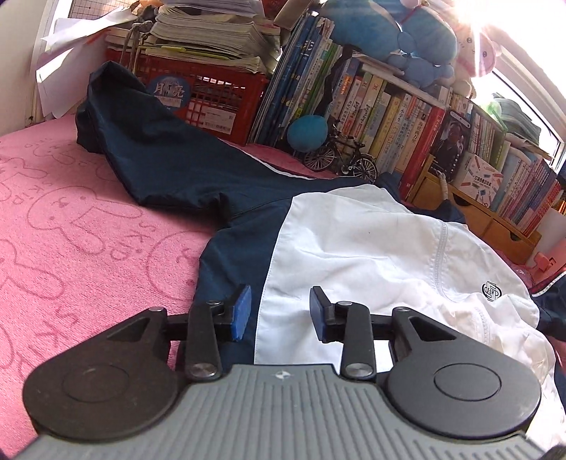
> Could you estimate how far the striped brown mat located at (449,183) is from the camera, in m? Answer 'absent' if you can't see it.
absent
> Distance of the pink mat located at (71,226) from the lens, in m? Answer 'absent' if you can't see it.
About 0.156 meters.
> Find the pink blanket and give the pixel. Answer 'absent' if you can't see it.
(88,219)
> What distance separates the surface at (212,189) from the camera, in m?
Roughly 0.235 meters from the viewpoint.
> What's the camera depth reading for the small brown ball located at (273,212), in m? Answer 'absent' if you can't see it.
absent
